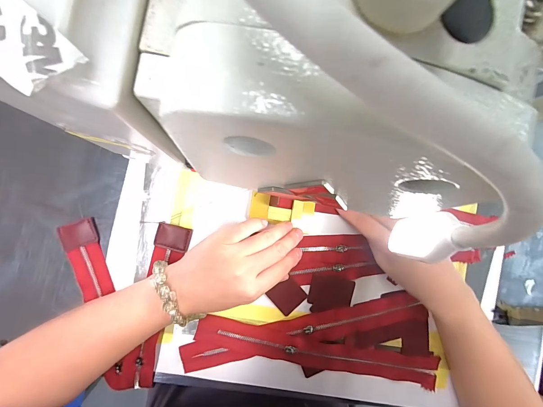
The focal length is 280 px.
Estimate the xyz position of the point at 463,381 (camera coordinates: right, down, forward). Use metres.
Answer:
(0.213, 0.198, 0.307)

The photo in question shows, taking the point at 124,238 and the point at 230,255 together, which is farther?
the point at 124,238

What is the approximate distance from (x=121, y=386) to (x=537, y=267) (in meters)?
0.522

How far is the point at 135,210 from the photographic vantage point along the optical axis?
294 millimetres

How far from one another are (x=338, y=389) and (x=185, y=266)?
23.9cm

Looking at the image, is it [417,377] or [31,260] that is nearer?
[31,260]

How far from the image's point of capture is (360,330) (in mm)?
324

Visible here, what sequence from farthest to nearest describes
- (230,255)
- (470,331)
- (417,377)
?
1. (417,377)
2. (470,331)
3. (230,255)

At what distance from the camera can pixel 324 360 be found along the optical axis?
319 millimetres

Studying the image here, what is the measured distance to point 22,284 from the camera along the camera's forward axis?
285mm

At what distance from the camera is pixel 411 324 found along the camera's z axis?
0.334 metres

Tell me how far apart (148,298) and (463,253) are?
364 millimetres

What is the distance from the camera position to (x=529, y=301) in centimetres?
35.9

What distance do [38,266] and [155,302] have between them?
143 mm

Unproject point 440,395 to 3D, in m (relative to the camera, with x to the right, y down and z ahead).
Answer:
(0.204, 0.232, 0.334)

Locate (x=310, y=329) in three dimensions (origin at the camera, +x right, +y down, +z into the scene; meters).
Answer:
(0.044, 0.142, 0.311)

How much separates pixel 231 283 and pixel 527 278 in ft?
1.274

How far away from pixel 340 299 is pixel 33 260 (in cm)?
33.4

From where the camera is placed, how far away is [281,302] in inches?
12.32

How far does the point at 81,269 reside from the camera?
0.288 meters

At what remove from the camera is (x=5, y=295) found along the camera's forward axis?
281 millimetres

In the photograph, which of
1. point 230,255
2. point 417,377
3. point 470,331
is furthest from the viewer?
point 417,377

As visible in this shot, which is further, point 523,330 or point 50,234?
point 523,330
